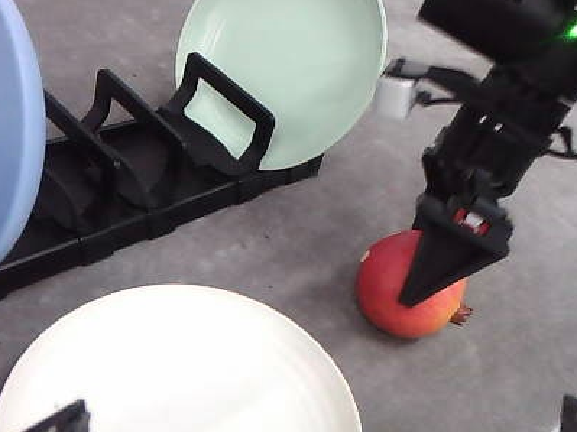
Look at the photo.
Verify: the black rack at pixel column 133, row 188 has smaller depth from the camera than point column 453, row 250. no
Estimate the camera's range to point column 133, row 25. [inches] It's roughly 29.6 inches from the lens.
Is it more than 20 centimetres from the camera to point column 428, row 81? yes
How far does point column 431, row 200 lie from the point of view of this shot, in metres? I'd estimate 0.422 metres.
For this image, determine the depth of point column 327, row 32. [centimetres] Somewhere near 59.2 centimetres.
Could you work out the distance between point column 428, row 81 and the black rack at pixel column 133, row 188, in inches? Straight line: 8.9 inches.
